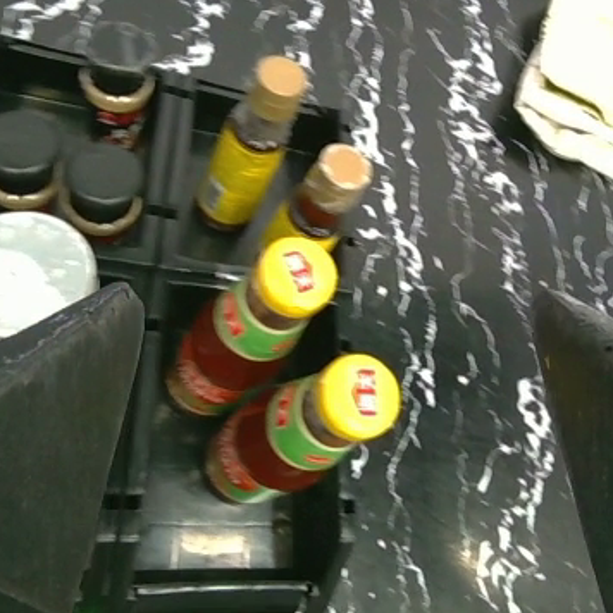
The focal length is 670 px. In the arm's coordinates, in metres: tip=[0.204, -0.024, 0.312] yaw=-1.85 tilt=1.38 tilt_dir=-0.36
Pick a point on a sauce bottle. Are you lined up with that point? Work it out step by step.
Sauce bottle: pixel (235, 348)
Where the gripper would land, going straight down: (156, 474)
Error right in the picture: about 0.014 m
Error up in the picture: about 0.042 m
Picture right, in the arm's axes = (cos(yaw), sin(yaw)) = (cos(-1.85), sin(-1.85)) = (-0.276, -0.961)
Picture up, in the arm's axes = (-sin(yaw), cos(yaw)) = (0.961, -0.276)
Move = error right * picture right + error up * picture up = 0.014 * (-0.276, -0.961) + 0.042 * (0.961, -0.276) = (0.036, -0.025) m
Goal = tip + move = (0.204, -0.024) + (0.036, -0.025) = (0.240, -0.049) m
Length of the move = sqrt(0.036^2 + (-0.025)^2) = 0.044 m
Lined up (within 0.02 m)? 0.044 >= 0.02, so no
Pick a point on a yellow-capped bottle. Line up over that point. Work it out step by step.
Yellow-capped bottle: pixel (250, 150)
Where the gripper would land, going straight down: (156, 474)
Error right in the picture: about 0.018 m
Error up in the picture: about 0.170 m
Picture right, in the arm's axes = (cos(yaw), sin(yaw)) = (cos(-1.85), sin(-1.85)) = (-0.276, -0.961)
Picture up, in the arm's axes = (-sin(yaw), cos(yaw)) = (0.961, -0.276)
Move = error right * picture right + error up * picture up = 0.018 * (-0.276, -0.961) + 0.170 * (0.961, -0.276) = (0.158, -0.064) m
Goal = tip + move = (0.204, -0.024) + (0.158, -0.064) = (0.362, -0.088) m
Length of the move = sqrt(0.158^2 + (-0.064)^2) = 0.170 m
Lined up before moving (within 0.02 m)? 0.170 >= 0.02, so no
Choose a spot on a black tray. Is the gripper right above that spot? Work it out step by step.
Black tray: pixel (16, 76)
Where the gripper would land, going straight down: (156, 474)
Error right in the picture: about -0.131 m
Error up in the picture: about 0.246 m
Picture right, in the arm's axes = (cos(yaw), sin(yaw)) = (cos(-1.85), sin(-1.85)) = (-0.276, -0.961)
Picture up, in the arm's axes = (-sin(yaw), cos(yaw)) = (0.961, -0.276)
Move = error right * picture right + error up * picture up = -0.131 * (-0.276, -0.961) + 0.246 * (0.961, -0.276) = (0.273, 0.058) m
Goal = tip + move = (0.204, -0.024) + (0.273, 0.058) = (0.477, 0.034) m
Length of the move = sqrt(0.273^2 + 0.058^2) = 0.279 m
Lined up (within 0.02 m)? 0.279 >= 0.02, so no
